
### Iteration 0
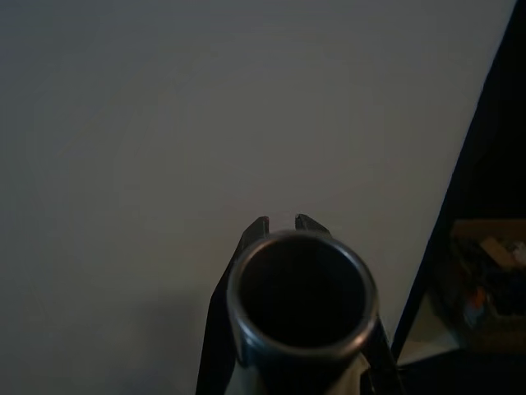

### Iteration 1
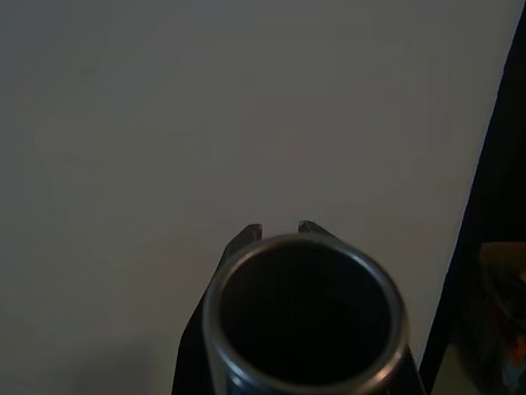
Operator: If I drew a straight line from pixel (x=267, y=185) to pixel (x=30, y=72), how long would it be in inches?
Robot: 6.9
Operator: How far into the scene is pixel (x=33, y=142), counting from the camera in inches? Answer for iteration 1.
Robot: 10.9
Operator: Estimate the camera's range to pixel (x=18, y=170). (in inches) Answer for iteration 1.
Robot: 11.2
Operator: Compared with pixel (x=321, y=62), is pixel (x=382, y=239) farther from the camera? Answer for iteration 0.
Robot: Yep
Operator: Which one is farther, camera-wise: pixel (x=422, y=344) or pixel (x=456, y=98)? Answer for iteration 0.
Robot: pixel (x=422, y=344)
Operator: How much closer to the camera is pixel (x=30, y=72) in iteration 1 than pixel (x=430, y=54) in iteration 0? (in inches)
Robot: 1.7
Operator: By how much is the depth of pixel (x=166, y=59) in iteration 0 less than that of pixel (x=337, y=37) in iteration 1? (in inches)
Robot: 1.6
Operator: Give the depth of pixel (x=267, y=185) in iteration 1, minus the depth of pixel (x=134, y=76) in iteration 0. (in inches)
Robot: 3.7
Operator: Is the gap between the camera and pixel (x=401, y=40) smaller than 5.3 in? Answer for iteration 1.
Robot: Nope
